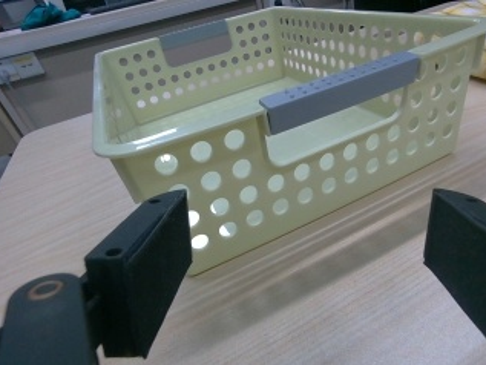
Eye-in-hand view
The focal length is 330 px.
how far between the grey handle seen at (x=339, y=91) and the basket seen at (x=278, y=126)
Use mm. About 31 millimeters.
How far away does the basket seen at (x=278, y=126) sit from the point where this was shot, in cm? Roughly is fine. Roughly 14 centimeters.
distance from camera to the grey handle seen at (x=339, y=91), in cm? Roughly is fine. Around 14 centimeters.
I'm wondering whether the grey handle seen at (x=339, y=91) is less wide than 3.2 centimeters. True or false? True
